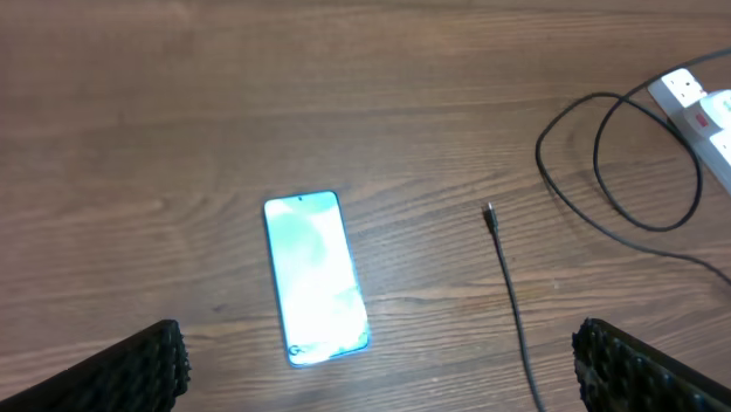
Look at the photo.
**Question:** In the actual world, the spot at pixel (214, 332) is how far from the spot at pixel (501, 336)?
1. 13.2 centimeters
2. 27.3 centimeters
3. 56.5 centimeters
4. 6.4 centimeters
**Answer:** 2

**Question:** How much further from the camera does the spot at pixel (501, 336) appear to be than the spot at pixel (147, 335)?
1. 6.9 centimeters
2. 3.3 centimeters
3. 14.3 centimeters
4. 29.9 centimeters
**Answer:** 4

**Question:** If you measured from the camera, how much farther would the spot at pixel (698, 321) be than the spot at pixel (435, 338)?
1. 1.3 centimeters
2. 5.9 centimeters
3. 2.8 centimeters
**Answer:** 2

